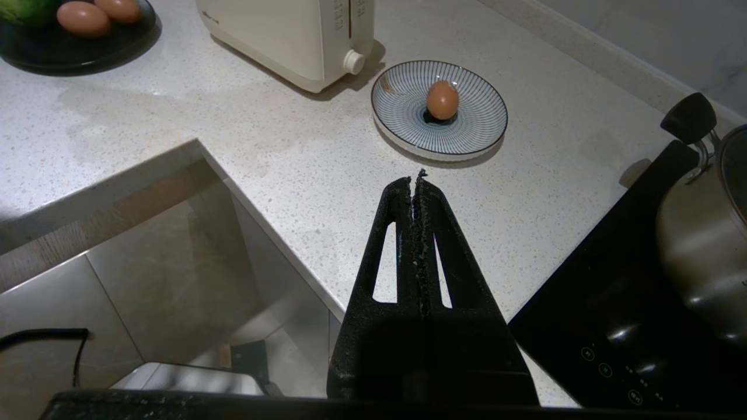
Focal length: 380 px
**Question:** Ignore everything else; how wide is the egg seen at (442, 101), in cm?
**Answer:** 4.1

